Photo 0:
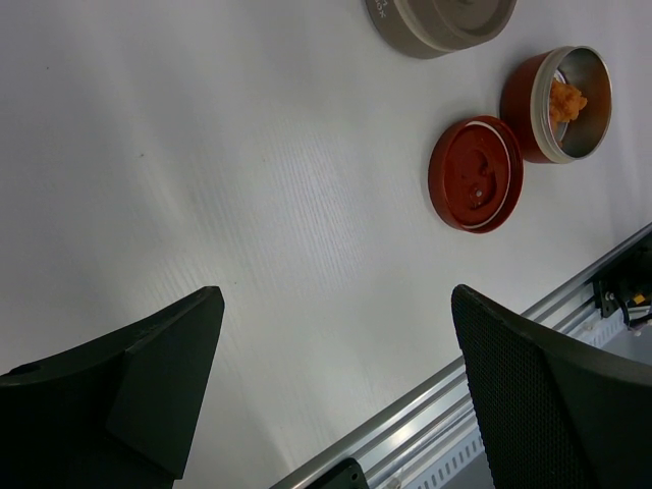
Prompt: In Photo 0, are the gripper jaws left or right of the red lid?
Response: left

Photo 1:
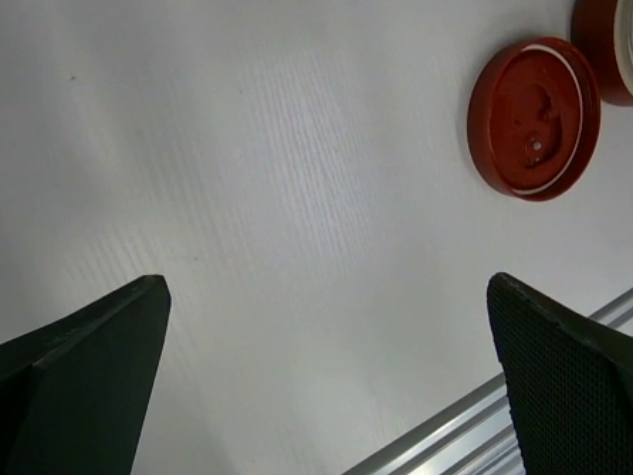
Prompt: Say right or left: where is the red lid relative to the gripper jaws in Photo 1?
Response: right

